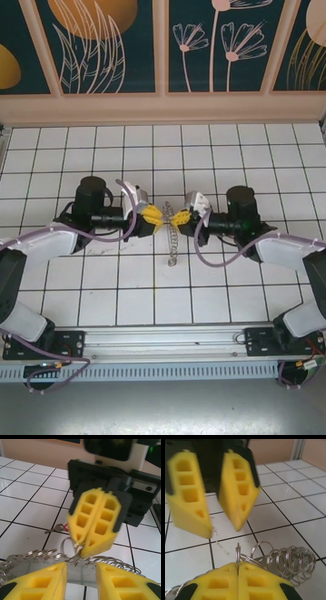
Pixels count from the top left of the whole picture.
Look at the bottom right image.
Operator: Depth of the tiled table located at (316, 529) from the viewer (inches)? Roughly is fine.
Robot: Estimated at 13 in.
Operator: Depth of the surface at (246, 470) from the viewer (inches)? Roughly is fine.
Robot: Estimated at 4 in.
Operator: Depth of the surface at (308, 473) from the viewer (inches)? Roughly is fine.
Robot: Estimated at 22 in.
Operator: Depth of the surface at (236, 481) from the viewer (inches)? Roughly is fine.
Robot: Estimated at 4 in.
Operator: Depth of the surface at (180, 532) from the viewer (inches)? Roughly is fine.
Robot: Estimated at 12 in.
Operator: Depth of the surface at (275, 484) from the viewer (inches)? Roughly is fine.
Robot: Estimated at 19 in.
